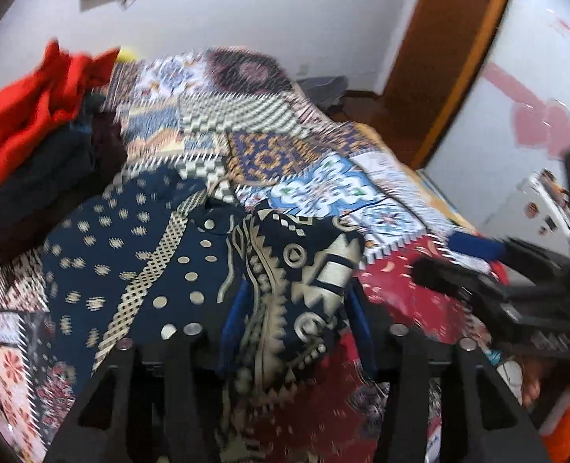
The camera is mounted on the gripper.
1. Is the spot at x=139, y=105 farther from the camera than the spot at x=182, y=345, or is it the other way around?
the spot at x=139, y=105
2. Please tell me the depth of the patchwork bedspread located at x=256, y=136 as seen from the camera. No need to be exact. Spell it out.
forty-one centimetres
3. How far is the spot at x=305, y=401 from where the picture was taken? No need to be exact. Spell it out.
thirteen centimetres
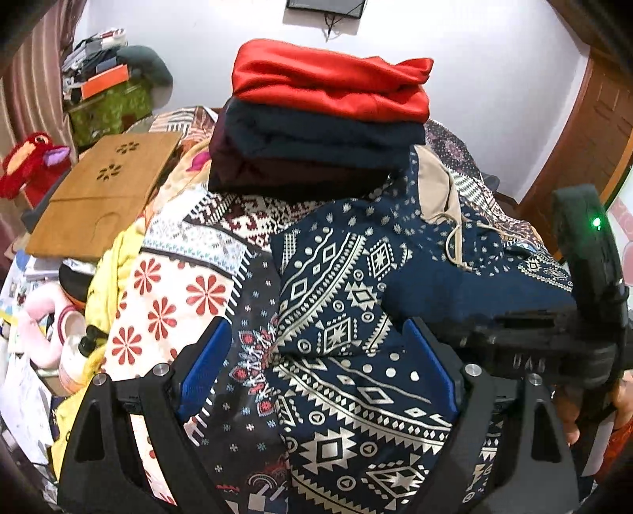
4. Is the spot at x=438, y=118 farther from the camera than the navy patterned garment located at x=356, y=284, or is it the other way around?
the spot at x=438, y=118
5. Please tell me the depth of the spot at x=253, y=428 as seen from the camera. No need to be exact. Spell it out.
fourteen centimetres
6. How far is the spot at x=250, y=97 from where the picture was taken? No need to be exact. Spell it out.
eighteen centimetres
